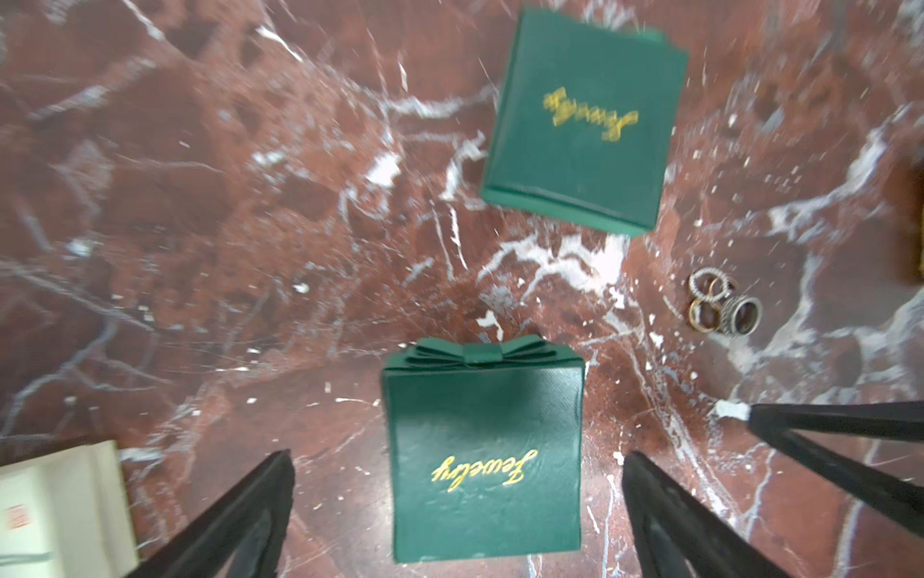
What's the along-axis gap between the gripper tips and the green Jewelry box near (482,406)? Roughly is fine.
It's 0.04 m.
